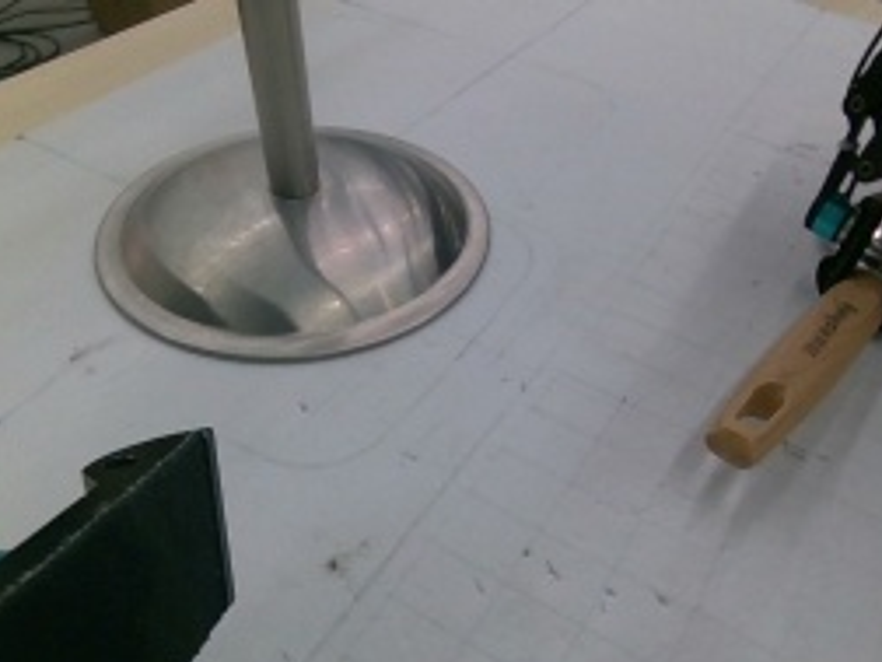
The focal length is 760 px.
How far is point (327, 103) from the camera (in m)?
0.36
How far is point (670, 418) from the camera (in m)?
0.25
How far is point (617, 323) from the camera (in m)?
0.28
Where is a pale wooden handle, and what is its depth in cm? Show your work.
Pixel: (799, 369)
Opposite edges: (774, 344), (825, 391)
Apparent size = sqrt((825 - 774)**2 + (391 - 344)**2) = 69 px
Actual size ~ 2.2 cm
Depth = focal length * actual size / apparent size = 760 * 2.2 / 69 = 24.2 cm
